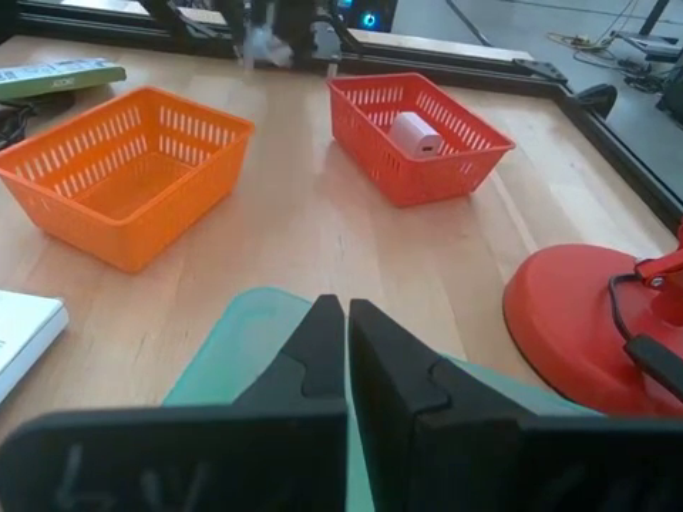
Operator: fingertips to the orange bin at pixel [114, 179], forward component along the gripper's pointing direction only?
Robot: 27.8 cm
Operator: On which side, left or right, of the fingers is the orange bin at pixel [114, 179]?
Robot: left
